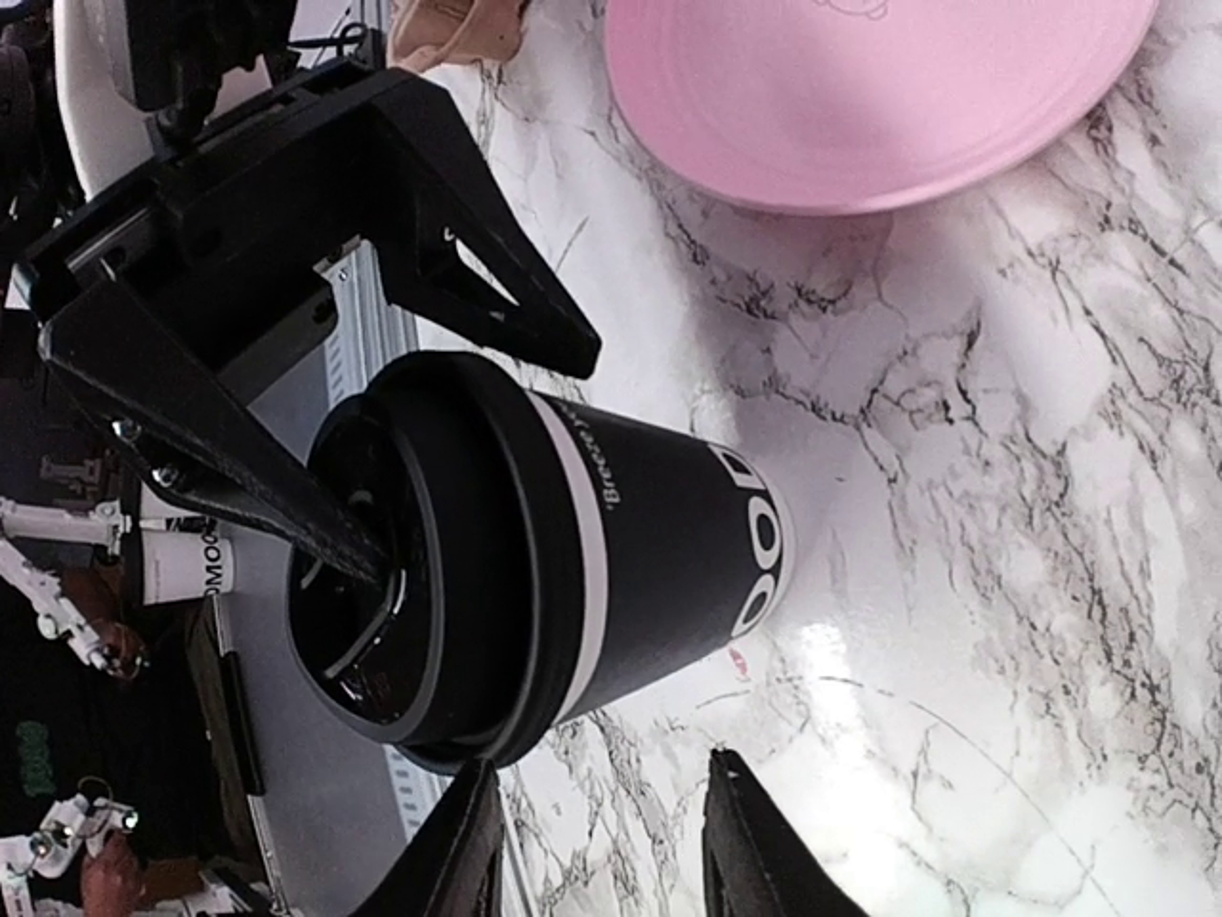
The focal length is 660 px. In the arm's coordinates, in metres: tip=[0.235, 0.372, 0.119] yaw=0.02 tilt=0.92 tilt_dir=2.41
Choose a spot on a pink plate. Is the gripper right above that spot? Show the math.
Pink plate: pixel (795, 106)
Spot straight below the gripper: (863, 664)
Error right in the picture ≈ -0.004 m
Error up in the picture ≈ 0.174 m
Picture right, in the arm's axes = (cos(yaw), sin(yaw)) = (cos(0.02), sin(0.02)) = (1.000, 0.020)
Picture up, in the arm's axes = (-sin(yaw), cos(yaw)) = (-0.020, 1.000)
Move = error right × picture right + error up × picture up = -0.004 × (1.000, 0.020) + 0.174 × (-0.020, 1.000) = (-0.007, 0.174) m
New position = tip + move = (0.235, 0.372) + (-0.007, 0.174) = (0.228, 0.546) m
Distance to move = √((-0.007)² + 0.174²) = 0.174 m
Lined up (within 0.02 m)? 0.174 ≥ 0.02, so no
